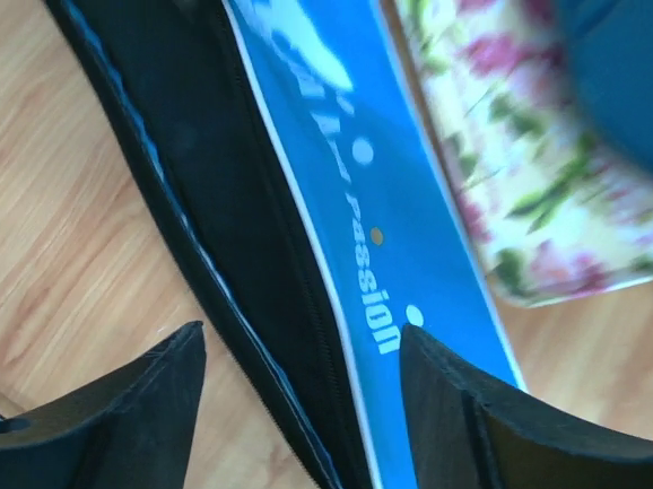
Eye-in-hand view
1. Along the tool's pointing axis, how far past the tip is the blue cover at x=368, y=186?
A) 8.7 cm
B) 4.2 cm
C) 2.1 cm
A
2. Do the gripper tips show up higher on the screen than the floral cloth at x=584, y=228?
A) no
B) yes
A
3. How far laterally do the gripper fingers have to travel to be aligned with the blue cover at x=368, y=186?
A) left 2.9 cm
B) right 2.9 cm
B
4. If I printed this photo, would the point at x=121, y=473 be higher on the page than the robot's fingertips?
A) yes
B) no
B
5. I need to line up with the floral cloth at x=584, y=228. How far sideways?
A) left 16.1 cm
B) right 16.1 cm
B
